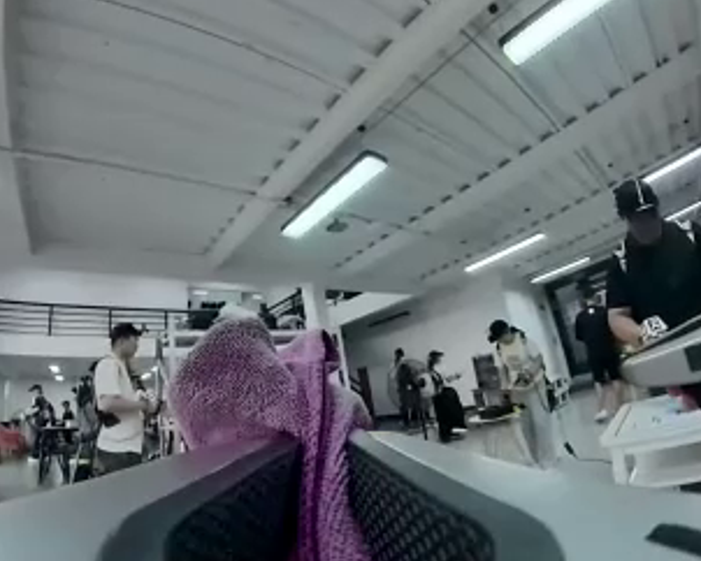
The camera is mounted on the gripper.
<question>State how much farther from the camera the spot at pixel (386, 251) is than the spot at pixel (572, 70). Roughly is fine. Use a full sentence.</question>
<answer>The distance from the camera to the spot at pixel (386, 251) exceeds that to the spot at pixel (572, 70) by 2.3 metres.</answer>
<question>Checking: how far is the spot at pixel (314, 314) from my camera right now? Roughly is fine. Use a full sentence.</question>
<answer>The photo places the spot at pixel (314, 314) at a depth of 4.4 metres.</answer>
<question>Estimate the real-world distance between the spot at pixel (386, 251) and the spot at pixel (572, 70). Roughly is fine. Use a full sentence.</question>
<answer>The distance from the spot at pixel (386, 251) to the spot at pixel (572, 70) is 2.8 metres.</answer>
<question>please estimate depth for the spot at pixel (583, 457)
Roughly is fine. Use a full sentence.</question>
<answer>The spot at pixel (583, 457) is at a depth of 2.9 metres.</answer>
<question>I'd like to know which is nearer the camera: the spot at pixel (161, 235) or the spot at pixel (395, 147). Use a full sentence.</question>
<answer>Between the spot at pixel (161, 235) and the spot at pixel (395, 147), the one more in the foreground is the spot at pixel (395, 147).</answer>
